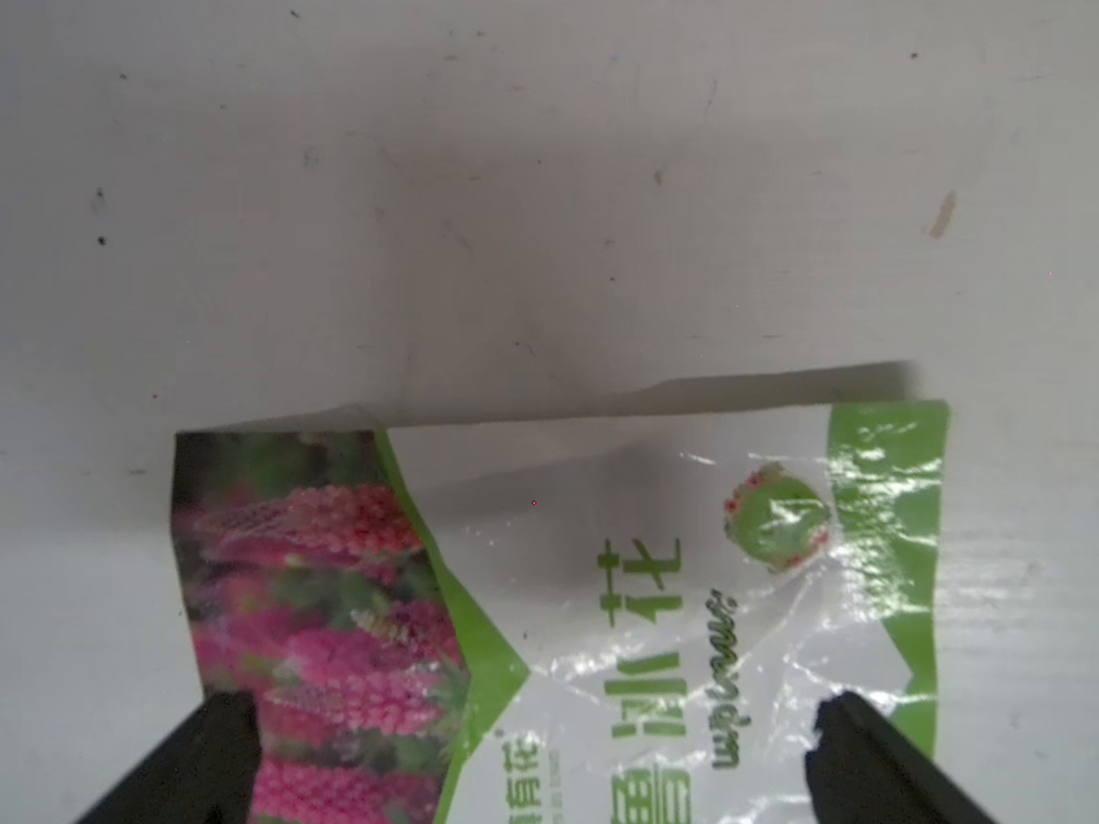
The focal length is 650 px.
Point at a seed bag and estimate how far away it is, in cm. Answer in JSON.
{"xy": [541, 626], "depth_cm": 13.1}
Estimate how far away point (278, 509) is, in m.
0.130
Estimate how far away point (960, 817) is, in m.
0.069
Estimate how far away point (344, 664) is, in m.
0.135
